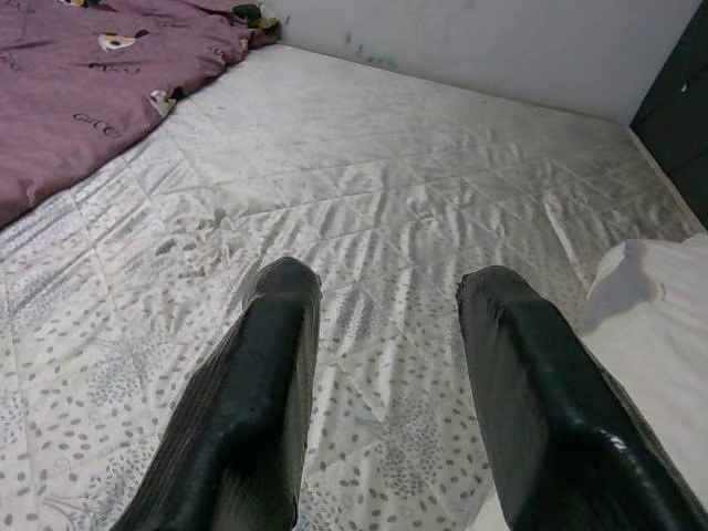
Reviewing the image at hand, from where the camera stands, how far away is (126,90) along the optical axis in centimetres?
87.2

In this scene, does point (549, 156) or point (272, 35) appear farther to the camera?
point (272, 35)

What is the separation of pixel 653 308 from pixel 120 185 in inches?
28.38

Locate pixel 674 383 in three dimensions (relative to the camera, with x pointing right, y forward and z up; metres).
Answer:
(0.266, 0.372, -0.100)

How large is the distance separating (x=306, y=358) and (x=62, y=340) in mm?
499

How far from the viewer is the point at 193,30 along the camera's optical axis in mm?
1150

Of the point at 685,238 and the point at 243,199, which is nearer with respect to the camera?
the point at 243,199

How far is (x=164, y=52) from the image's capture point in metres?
1.023

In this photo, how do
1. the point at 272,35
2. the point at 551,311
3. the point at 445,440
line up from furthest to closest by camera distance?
the point at 272,35
the point at 445,440
the point at 551,311

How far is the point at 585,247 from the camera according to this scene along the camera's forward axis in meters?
0.780

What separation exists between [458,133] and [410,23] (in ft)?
1.367

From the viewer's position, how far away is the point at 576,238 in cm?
79.6

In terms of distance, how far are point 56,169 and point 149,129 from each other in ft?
0.648

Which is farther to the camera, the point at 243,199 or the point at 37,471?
the point at 243,199

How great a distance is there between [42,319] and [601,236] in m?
0.858

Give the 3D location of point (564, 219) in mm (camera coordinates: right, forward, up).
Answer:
(394, 833, 80)

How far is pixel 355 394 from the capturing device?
18.93 inches

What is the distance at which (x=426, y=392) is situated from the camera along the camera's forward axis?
19.61 inches

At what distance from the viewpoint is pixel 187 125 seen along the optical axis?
0.861 m

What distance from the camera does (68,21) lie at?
1074mm

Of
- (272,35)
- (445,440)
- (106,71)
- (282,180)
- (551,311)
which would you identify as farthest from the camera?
(272,35)

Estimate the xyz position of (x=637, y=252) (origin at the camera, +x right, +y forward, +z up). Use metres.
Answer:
(0.376, 0.592, 0.013)

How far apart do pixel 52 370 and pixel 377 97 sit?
3.027 feet
